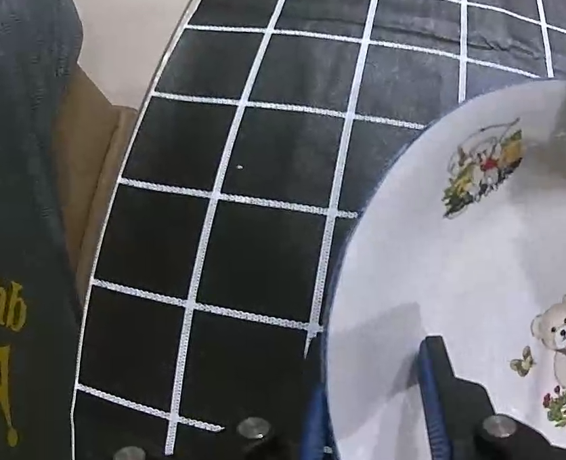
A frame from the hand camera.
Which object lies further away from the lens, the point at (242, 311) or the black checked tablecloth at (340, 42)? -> black checked tablecloth at (340, 42)
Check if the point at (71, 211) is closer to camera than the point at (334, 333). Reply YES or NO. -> NO.
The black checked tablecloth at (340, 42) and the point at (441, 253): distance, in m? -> 0.128
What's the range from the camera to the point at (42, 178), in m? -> 0.398
